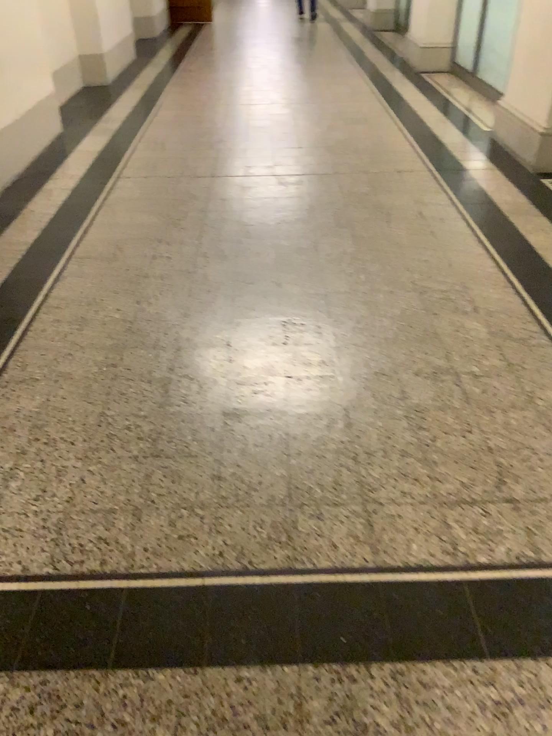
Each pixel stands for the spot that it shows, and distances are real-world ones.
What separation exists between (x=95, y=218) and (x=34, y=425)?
177 cm

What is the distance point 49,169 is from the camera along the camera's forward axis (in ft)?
13.5

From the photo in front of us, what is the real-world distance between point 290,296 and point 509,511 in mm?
1331

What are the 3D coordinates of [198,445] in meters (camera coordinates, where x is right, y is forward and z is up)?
(-0.23, 1.85, -0.26)

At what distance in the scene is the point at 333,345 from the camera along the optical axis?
2.30 m

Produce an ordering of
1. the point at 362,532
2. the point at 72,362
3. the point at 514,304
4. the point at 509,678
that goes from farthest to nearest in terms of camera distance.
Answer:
the point at 514,304 > the point at 72,362 > the point at 362,532 > the point at 509,678

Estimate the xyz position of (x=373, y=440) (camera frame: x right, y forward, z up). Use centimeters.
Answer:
(30, 187, -24)

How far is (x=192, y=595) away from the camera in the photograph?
1431 mm

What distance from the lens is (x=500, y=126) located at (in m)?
4.23

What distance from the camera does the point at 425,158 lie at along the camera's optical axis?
13.9 feet

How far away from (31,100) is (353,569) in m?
3.89

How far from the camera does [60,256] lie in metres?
2.98

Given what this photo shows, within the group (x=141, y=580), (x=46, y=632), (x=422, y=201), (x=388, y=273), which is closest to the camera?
(x=46, y=632)

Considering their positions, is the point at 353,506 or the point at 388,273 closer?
the point at 353,506

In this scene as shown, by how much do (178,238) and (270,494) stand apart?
1.82m

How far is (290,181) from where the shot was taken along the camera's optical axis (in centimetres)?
385

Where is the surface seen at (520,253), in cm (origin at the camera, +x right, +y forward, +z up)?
(118, 292, 51)

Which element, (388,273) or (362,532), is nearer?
(362,532)

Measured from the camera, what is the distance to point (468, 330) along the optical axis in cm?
237

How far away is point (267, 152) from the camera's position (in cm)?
436

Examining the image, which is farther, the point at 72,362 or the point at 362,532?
the point at 72,362

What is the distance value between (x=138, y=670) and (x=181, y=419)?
806mm

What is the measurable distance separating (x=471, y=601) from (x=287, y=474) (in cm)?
59
